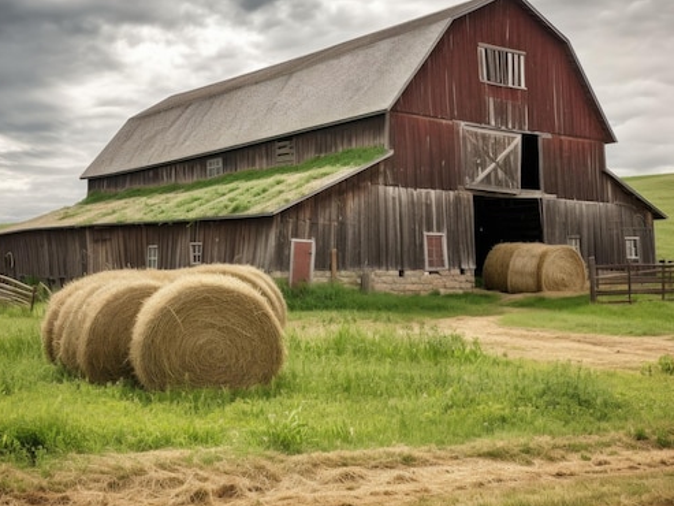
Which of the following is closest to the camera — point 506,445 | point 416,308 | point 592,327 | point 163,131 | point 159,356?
point 506,445

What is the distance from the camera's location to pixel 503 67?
3249 cm

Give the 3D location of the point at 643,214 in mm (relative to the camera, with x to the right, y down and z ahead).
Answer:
(13002, -1657, 37312)

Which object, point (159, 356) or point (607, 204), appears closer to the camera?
point (159, 356)

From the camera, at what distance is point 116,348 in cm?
1204

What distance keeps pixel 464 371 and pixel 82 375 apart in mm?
5437

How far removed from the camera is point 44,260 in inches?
1498

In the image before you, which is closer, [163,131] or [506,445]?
[506,445]

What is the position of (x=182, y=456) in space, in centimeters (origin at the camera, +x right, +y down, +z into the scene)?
(-140, 184, 793)

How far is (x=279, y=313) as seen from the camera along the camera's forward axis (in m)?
15.5

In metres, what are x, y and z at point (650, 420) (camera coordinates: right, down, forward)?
(3.51, 1.88, 9.90)

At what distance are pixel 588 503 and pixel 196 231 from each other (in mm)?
23808

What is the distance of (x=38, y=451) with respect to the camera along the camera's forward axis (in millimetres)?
7825

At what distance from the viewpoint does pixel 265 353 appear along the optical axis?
38.1 feet

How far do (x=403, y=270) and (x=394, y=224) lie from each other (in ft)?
5.04

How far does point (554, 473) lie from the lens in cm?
779

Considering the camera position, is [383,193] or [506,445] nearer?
[506,445]

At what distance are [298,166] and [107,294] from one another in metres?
21.2

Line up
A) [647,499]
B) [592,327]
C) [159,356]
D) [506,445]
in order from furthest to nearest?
[592,327], [159,356], [506,445], [647,499]

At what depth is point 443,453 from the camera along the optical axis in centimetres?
837

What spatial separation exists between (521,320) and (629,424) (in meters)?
12.7

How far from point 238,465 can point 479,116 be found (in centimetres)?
2555

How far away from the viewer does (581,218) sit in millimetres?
34960
